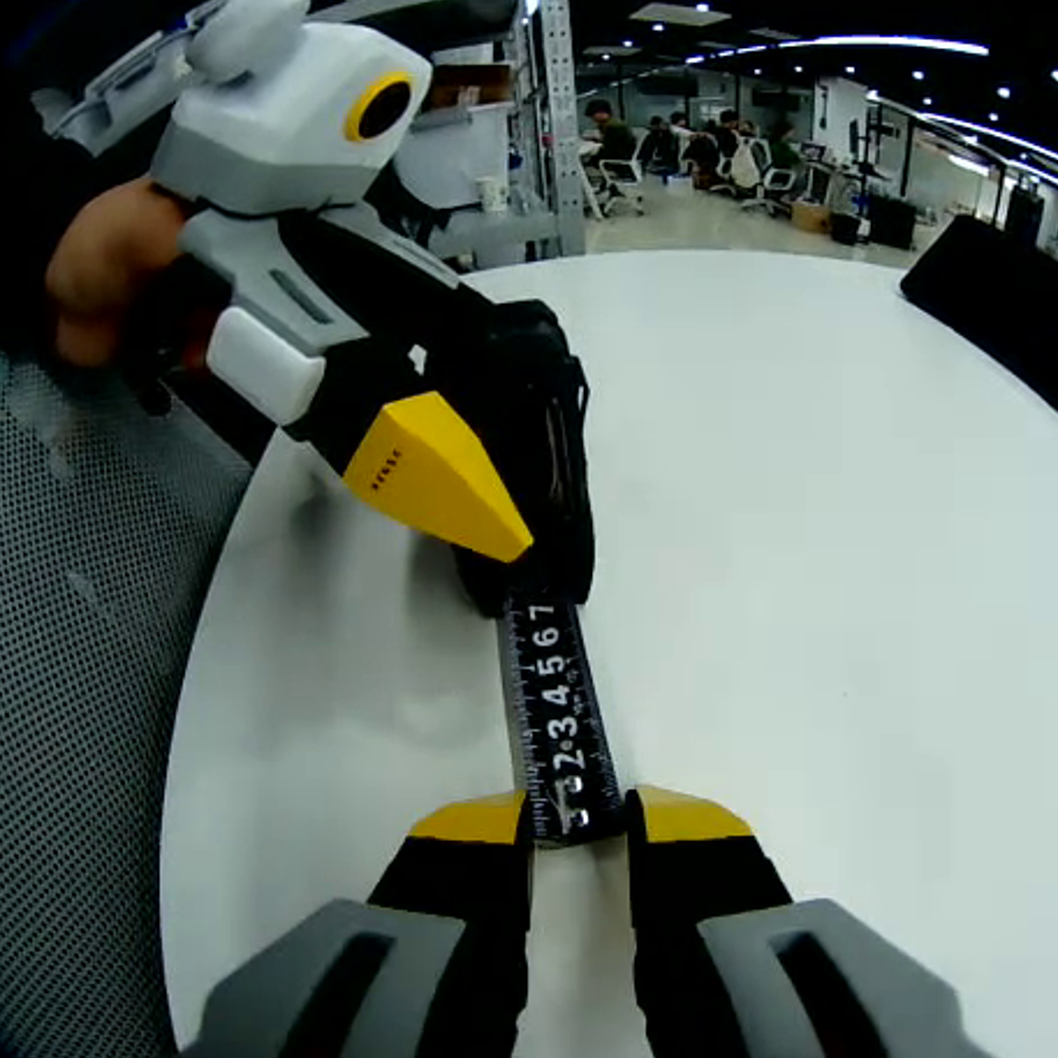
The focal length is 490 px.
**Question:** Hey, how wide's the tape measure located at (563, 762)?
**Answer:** My estimate is 24 millimeters.

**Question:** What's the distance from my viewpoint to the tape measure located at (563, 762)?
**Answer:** 120 millimeters.

